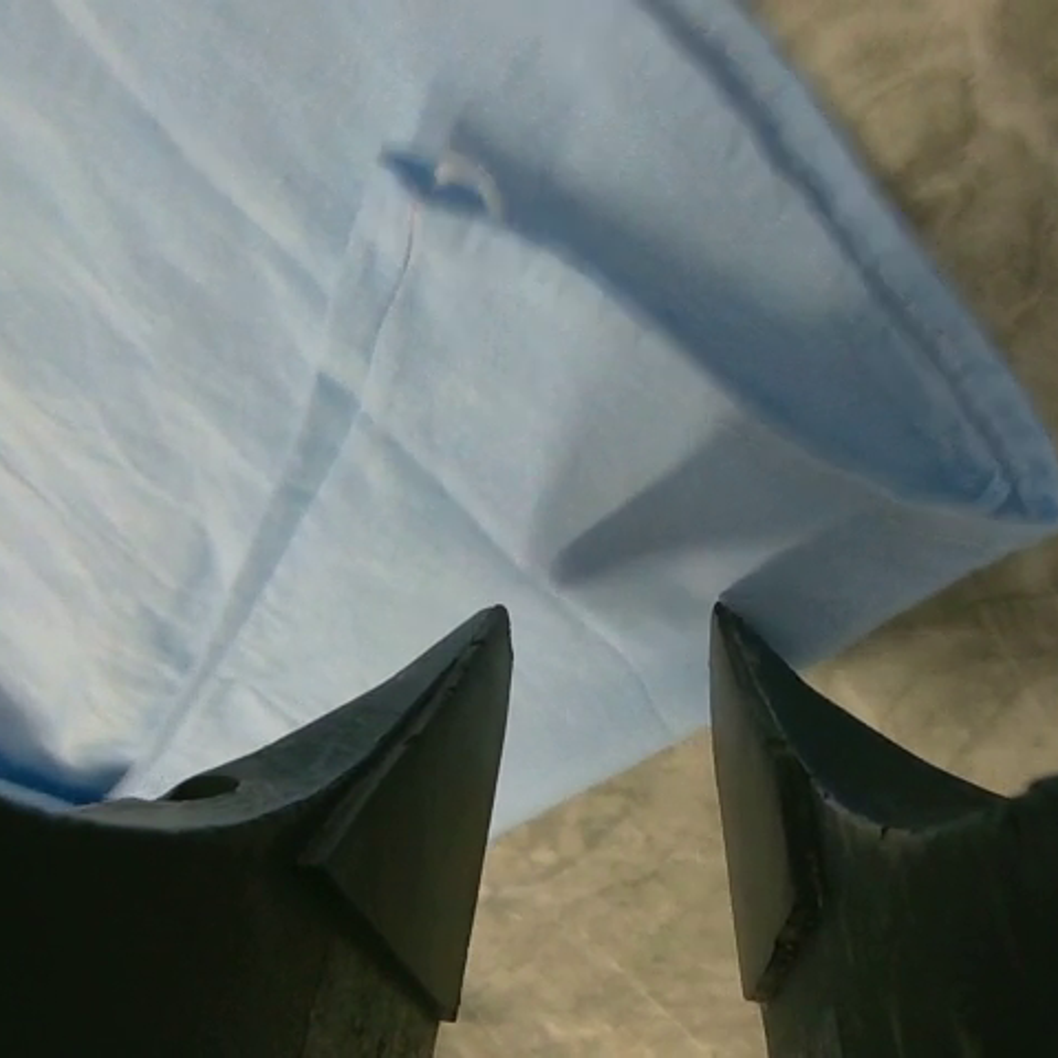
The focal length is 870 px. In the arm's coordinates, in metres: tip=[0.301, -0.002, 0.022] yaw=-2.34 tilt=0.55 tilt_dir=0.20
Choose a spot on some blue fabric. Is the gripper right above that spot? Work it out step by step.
Blue fabric: pixel (347, 325)
Where the gripper would land: (631, 601)
Offset right in the image ≈ -0.056 m
Offset up in the image ≈ 0.043 m
Image right, in the arm's axes = (cos(yaw), sin(yaw)) = (cos(-2.34), sin(-2.34)) = (-0.696, -0.718)
Image up, in the arm's axes = (-sin(yaw), cos(yaw)) = (0.718, -0.696)
Move = offset right × image right + offset up × image up = -0.056 × (-0.696, -0.718) + 0.043 × (0.718, -0.696) = (0.070, 0.010) m
New position = tip + move = (0.301, -0.002) + (0.070, 0.010) = (0.371, 0.008) m
Length of the move = √(0.070² + 0.010²) = 0.071 m
Lined up (within 0.02 m)? 0.071 ≥ 0.02, so no
